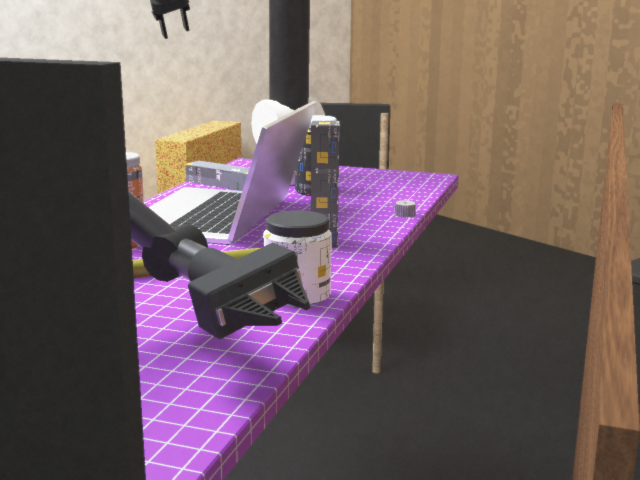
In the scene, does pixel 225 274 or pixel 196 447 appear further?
pixel 225 274

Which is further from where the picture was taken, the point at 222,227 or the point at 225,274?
the point at 222,227

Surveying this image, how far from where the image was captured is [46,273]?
20.98 inches

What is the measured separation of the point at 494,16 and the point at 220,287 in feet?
12.362

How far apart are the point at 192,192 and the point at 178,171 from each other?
2.377 meters

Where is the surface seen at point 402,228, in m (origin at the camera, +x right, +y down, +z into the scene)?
(0.138, -0.019, 1.405)

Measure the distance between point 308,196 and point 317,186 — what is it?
343mm

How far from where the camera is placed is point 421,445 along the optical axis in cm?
237.8

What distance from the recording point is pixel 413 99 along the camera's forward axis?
478.4 cm

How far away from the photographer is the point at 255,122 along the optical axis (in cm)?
172.2

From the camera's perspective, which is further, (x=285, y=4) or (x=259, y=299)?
(x=285, y=4)

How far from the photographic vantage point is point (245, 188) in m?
1.273

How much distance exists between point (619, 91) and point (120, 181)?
3.667 metres

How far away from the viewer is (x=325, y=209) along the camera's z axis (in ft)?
4.208

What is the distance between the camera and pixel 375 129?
2.978 meters

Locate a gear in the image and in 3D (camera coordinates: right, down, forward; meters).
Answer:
(405, 209), at (0.150, -0.053, 1.465)

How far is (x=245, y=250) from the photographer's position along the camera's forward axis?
1.198 m

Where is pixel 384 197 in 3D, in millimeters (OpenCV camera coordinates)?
(124, -82, 1612)
